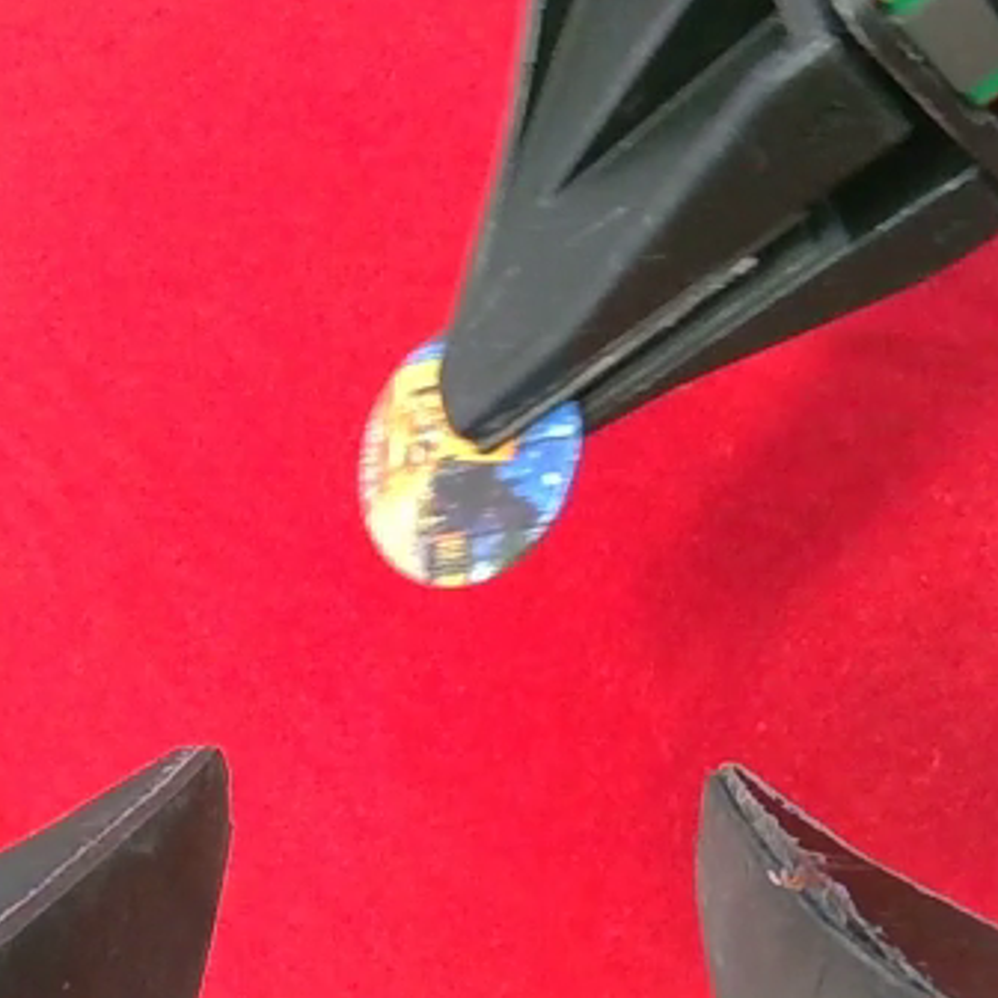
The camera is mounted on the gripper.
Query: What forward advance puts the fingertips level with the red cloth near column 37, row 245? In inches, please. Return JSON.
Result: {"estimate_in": 12}
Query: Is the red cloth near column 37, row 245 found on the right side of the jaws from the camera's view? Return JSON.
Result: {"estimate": false}
